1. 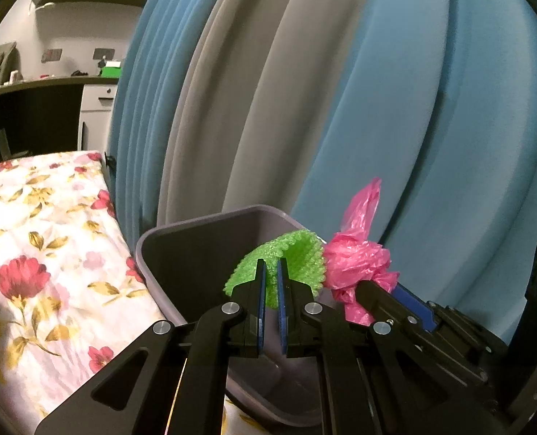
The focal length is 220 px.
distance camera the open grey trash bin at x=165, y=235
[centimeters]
20.7 cm
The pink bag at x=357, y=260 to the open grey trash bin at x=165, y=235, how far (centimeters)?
17.9 cm
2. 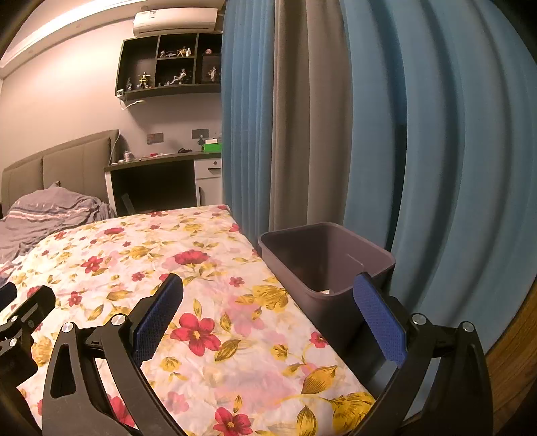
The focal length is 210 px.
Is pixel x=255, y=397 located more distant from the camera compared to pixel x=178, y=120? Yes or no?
no
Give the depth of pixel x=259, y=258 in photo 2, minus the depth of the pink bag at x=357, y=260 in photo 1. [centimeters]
31.3 cm
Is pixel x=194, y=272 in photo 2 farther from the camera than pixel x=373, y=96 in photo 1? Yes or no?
yes
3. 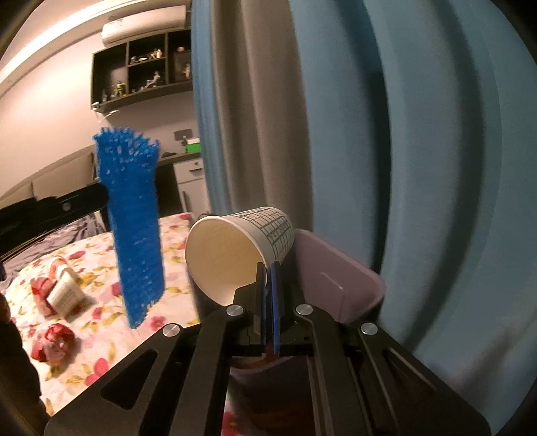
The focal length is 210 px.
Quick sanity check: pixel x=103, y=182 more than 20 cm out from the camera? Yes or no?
no
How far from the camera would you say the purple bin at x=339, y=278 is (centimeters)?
31.9 cm
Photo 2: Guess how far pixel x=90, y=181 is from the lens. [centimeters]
126.4 cm
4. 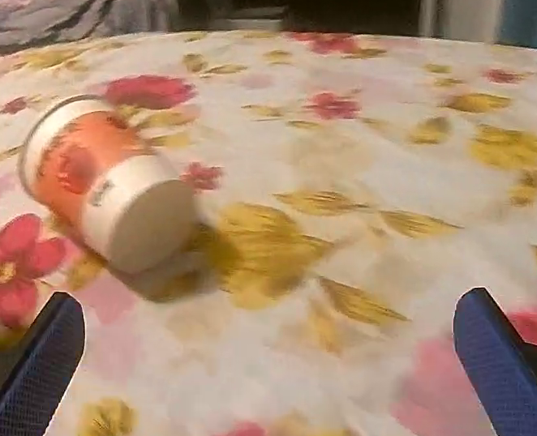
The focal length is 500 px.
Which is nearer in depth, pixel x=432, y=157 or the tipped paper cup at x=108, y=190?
the tipped paper cup at x=108, y=190
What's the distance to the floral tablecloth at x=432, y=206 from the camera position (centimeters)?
26.9 cm
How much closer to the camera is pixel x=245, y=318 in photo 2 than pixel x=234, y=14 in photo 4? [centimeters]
115.5 cm
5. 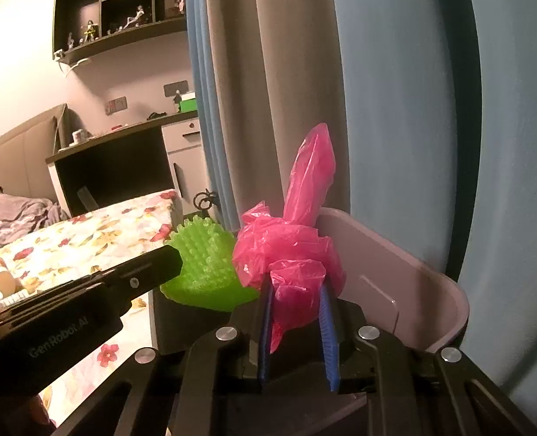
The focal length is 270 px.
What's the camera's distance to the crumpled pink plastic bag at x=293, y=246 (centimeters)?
11.6 cm
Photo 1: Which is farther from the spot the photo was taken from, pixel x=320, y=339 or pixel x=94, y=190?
pixel x=94, y=190
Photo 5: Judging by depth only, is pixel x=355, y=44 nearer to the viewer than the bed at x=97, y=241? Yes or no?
yes
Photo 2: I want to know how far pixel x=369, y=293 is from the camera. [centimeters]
8.6 cm
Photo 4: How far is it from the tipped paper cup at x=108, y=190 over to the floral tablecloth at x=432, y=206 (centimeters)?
17.1 cm
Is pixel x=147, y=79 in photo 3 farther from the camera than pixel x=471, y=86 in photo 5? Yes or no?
yes
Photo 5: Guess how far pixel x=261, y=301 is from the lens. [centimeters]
9.7 cm
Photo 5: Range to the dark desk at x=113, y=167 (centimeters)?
143.5 cm
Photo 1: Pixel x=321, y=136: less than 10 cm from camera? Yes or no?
no
